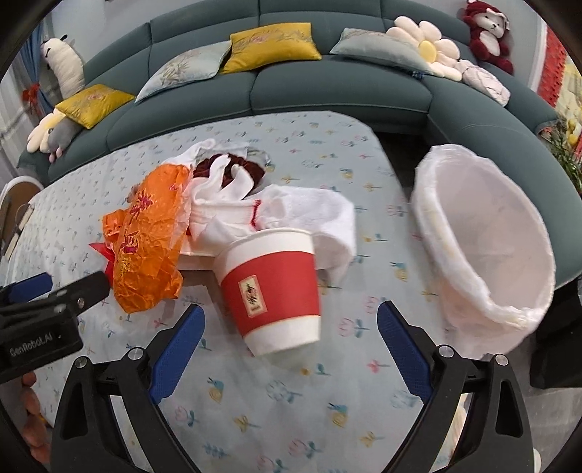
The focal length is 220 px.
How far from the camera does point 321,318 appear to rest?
17.4 centimetres

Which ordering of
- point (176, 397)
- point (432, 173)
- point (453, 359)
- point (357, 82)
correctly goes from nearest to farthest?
point (453, 359)
point (176, 397)
point (432, 173)
point (357, 82)

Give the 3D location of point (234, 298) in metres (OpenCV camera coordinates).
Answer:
(-0.042, 0.039, 0.158)

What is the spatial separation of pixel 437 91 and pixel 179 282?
1.034 meters

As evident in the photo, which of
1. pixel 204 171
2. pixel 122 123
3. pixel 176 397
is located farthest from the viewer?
pixel 122 123

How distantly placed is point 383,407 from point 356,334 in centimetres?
6.7

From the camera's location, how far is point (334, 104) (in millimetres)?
667

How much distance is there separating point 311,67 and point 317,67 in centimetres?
2.5

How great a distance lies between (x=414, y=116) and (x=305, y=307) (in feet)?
2.879

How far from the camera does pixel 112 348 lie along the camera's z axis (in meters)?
0.160

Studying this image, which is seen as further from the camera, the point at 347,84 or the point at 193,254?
the point at 347,84

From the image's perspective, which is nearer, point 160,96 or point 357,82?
point 357,82

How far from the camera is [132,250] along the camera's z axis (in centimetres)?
14.3

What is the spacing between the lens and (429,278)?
18.1cm

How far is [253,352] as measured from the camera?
0.481 feet

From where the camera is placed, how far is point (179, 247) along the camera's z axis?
148mm

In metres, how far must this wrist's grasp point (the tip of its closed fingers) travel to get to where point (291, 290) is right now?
0.023

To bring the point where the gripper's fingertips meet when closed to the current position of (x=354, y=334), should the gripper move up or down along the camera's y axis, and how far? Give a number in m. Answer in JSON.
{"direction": "down", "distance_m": 0.034}

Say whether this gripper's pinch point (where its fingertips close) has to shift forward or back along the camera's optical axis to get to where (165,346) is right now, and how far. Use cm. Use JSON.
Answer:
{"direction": "back", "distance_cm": 5.7}

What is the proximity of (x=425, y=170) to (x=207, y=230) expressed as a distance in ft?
0.728

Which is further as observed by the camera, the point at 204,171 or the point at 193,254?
the point at 204,171

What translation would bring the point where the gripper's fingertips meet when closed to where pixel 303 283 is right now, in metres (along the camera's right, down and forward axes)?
(0.007, -0.009, 0.030)

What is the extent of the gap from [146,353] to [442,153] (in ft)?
1.104

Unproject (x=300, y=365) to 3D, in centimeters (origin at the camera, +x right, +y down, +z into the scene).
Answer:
(0.6, 9.1, 15.5)

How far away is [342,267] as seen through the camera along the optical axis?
18.3cm

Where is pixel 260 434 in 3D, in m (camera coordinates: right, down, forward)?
(-0.024, 0.143, 0.124)

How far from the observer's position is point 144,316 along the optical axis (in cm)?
18.1
